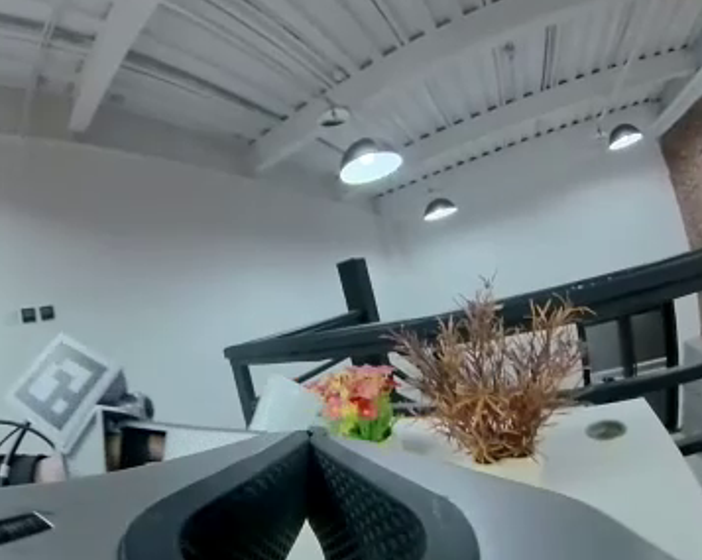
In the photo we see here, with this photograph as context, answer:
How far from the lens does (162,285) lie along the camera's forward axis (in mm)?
2561

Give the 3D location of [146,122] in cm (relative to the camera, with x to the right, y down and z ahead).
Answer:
(-218.1, -174.8, 257.5)

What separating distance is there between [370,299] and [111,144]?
114.84 inches

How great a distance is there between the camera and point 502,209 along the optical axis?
216.55 inches

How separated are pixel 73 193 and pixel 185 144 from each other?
4.687 feet

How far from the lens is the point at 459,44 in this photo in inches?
98.25

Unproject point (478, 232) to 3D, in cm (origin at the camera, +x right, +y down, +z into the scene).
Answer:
(252.8, -92.3, 572.3)

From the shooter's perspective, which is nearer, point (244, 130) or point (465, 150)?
point (244, 130)

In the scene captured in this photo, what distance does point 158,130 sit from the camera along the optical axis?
269.4cm

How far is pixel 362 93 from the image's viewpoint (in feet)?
9.845

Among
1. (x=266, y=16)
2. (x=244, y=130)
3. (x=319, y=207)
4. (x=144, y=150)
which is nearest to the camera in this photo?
(x=266, y=16)

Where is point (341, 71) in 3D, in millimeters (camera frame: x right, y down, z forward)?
(-56, -2312, 2929)

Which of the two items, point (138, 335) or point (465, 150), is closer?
point (138, 335)

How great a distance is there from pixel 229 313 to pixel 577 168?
6371 millimetres

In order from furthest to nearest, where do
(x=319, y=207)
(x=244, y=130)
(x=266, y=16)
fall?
1. (x=319, y=207)
2. (x=244, y=130)
3. (x=266, y=16)

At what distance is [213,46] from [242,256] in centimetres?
227.4

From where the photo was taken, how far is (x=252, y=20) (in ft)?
6.465

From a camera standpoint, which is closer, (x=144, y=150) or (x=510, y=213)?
(x=144, y=150)

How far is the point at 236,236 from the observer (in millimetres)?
3405

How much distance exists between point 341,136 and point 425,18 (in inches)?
83.21

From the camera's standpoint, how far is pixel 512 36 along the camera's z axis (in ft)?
7.755

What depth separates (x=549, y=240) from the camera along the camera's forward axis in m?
5.199

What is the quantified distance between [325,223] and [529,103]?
3891 millimetres
